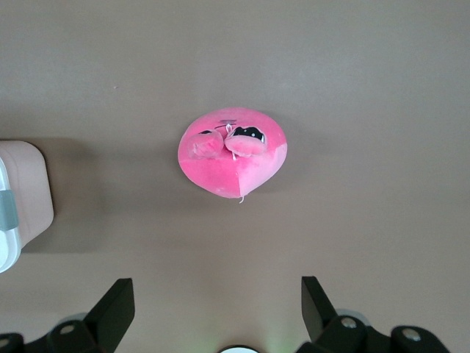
Prompt: Give the position of the plush in the camera frame (x right, y down, z forward), in inches.
Response: (-0.2, -1.5, 15.1)

Prompt: Find the lid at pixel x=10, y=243 in the camera frame (x right, y down, z forward) and report its coordinates in inches.
Response: (-14.7, 4.3, 18.3)

